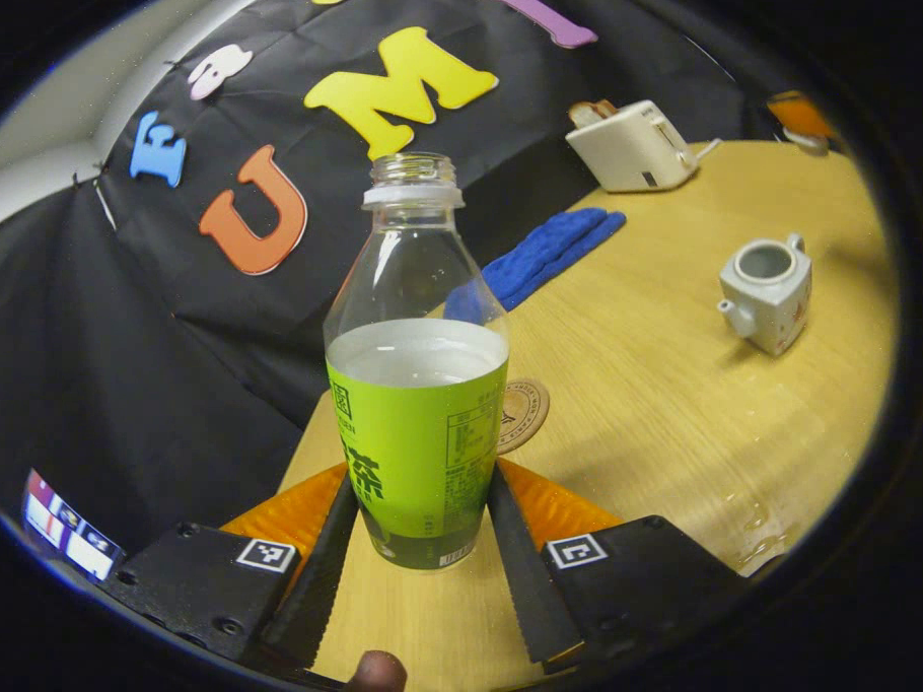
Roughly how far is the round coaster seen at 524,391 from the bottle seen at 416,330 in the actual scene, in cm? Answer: 24cm
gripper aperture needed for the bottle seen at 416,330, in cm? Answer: 5cm
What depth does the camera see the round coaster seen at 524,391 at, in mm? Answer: 290mm
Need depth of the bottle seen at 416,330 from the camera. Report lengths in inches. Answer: 3in
